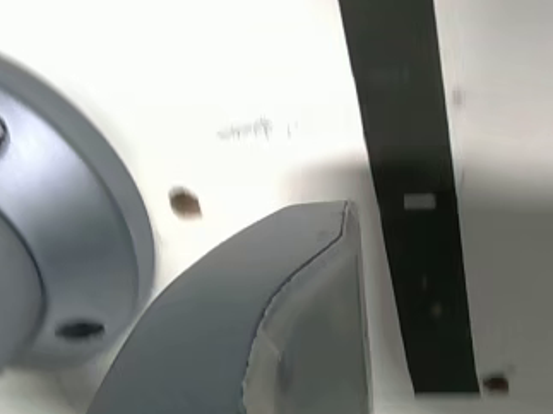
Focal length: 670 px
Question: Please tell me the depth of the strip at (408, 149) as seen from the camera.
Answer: 0.159 metres

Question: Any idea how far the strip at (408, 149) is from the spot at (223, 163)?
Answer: 0.047 metres

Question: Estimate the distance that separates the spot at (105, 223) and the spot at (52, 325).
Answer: 0.036 metres

